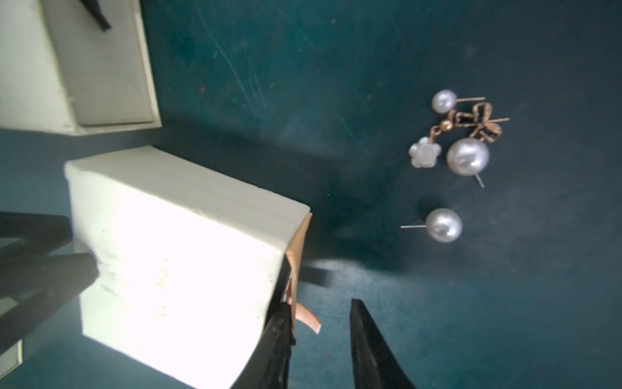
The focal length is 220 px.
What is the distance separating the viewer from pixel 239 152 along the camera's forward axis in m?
0.108

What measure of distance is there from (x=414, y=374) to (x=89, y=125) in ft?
0.640

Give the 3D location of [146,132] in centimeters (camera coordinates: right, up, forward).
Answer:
(-8.7, 2.9, 11.4)

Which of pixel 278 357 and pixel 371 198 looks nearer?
pixel 278 357

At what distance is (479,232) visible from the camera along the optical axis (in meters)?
0.099

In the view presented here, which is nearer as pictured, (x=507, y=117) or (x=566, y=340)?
(x=507, y=117)

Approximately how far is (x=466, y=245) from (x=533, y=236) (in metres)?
0.026

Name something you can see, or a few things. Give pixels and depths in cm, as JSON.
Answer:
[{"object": "pearl-and-metal earrings", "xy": [468, 157], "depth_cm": 8.5}]

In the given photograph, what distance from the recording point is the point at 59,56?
7.1 cm

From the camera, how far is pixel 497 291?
106 millimetres

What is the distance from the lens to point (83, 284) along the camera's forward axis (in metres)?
0.093

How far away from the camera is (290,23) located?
0.089 m

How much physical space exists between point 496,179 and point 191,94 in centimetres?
14.1

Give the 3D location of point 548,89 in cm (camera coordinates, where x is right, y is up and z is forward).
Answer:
(8.8, 3.6, 8.1)

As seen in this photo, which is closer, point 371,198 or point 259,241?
point 259,241

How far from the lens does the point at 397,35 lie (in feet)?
0.276

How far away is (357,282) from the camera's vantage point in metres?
0.117

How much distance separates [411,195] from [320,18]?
3.13 inches
